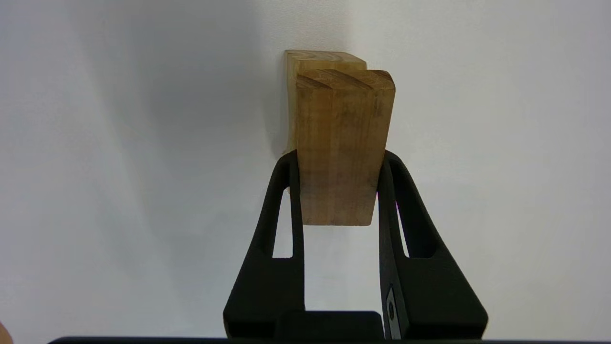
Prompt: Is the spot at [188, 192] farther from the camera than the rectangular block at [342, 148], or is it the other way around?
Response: the spot at [188, 192]

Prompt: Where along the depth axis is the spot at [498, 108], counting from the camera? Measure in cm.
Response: ~20.3 cm

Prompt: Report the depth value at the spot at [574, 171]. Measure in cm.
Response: ~24.3 cm

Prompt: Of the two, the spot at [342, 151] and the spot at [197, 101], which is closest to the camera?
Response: the spot at [342, 151]

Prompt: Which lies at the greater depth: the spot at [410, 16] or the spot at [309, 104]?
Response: the spot at [410, 16]

